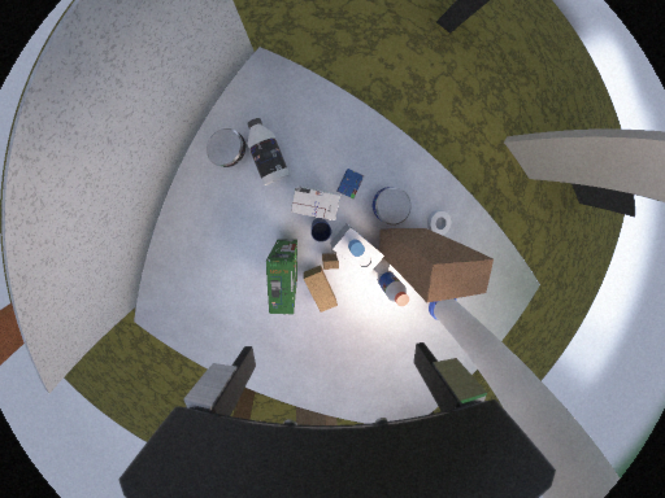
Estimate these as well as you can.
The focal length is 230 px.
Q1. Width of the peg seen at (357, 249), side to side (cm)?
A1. 2.9

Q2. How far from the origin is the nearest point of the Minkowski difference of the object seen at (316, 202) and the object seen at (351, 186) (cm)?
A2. 1.3

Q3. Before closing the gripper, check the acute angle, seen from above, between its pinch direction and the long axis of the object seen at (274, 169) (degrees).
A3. 70

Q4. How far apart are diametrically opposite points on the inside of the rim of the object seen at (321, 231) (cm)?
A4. 3.8

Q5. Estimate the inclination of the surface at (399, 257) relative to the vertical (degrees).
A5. 0

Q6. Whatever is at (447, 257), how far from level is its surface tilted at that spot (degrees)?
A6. 88

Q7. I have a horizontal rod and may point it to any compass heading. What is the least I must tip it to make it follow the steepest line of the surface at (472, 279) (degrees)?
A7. 0

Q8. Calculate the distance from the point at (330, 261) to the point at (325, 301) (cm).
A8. 10.5

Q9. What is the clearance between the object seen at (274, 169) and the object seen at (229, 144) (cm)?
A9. 1.1

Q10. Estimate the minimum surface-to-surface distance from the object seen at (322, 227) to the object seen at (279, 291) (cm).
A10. 3.9

